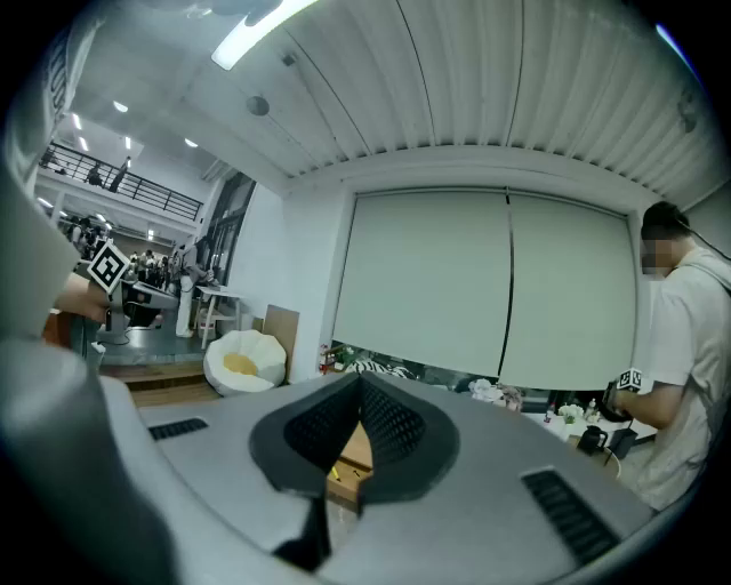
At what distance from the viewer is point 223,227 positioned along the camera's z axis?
4.044 meters

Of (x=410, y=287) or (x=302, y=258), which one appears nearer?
(x=410, y=287)

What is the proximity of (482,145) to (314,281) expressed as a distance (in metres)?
2.322

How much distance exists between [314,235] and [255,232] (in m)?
1.491

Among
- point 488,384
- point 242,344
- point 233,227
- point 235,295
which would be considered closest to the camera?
point 488,384

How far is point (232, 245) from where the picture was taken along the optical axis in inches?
140.93

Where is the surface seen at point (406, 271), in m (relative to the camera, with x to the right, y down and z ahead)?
(0.439, -0.193, 1.720)

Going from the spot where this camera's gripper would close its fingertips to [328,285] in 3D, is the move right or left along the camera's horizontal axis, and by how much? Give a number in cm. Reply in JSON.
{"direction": "left", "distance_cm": 36.3}

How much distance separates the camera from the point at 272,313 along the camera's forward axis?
85.84 inches

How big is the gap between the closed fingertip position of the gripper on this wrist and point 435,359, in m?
1.660

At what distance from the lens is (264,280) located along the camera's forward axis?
235.7 cm

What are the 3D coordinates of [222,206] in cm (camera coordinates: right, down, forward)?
(-458.2, -274.9, 440.7)

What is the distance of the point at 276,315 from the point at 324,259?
1.005 metres

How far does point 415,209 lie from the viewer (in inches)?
69.11

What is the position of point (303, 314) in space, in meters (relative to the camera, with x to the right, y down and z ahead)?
(-0.691, 0.284, 1.946)

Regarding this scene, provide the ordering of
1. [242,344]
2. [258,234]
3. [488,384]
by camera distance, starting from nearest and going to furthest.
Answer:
[488,384] < [242,344] < [258,234]

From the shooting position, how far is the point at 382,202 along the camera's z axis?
6.343 feet

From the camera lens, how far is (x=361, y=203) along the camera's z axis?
6.745 ft

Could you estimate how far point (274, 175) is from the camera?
83.72 inches

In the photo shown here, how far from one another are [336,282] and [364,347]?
0.790 meters

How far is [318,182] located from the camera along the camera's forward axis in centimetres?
203.5

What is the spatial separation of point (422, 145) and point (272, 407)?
225.2cm

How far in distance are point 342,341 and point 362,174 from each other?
1957mm

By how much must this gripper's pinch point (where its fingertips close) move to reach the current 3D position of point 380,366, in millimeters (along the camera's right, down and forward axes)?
(167, 615, 1342)

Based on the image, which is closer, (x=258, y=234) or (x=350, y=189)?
(x=350, y=189)

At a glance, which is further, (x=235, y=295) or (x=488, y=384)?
(x=235, y=295)

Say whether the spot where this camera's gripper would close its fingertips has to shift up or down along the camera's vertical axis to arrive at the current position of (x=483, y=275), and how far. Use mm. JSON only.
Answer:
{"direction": "up", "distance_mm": 187}
